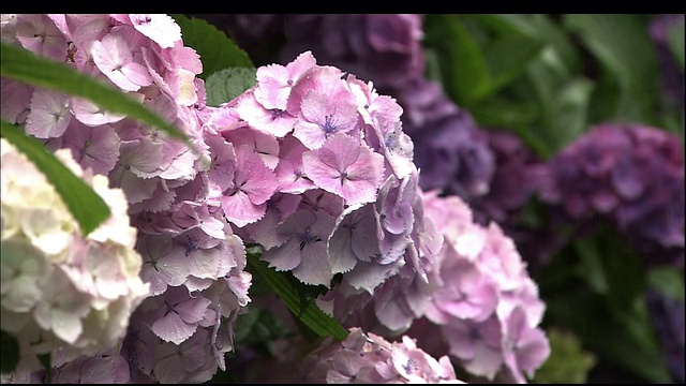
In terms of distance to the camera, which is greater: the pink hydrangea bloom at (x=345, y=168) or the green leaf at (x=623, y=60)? the green leaf
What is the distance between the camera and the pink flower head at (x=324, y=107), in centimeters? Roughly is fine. 88 cm
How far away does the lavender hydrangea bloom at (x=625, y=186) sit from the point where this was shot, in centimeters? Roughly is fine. 137 cm
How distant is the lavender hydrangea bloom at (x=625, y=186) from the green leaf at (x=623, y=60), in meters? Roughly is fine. 0.30 m
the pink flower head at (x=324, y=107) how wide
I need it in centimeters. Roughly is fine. 4 cm
